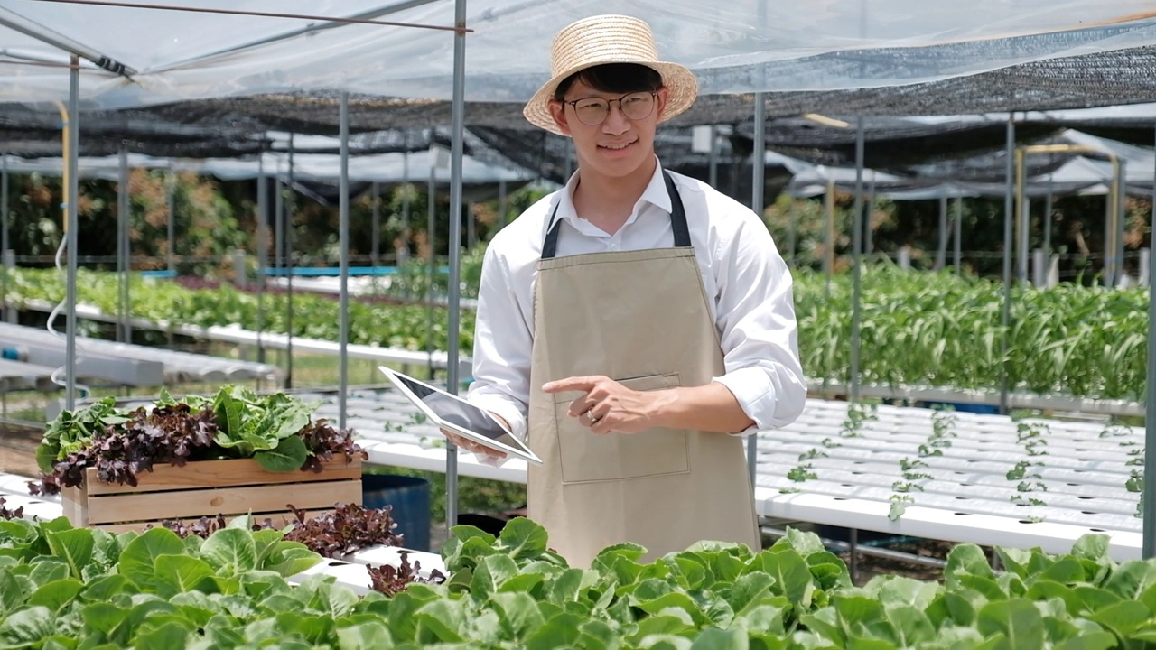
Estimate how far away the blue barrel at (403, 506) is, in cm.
421.1
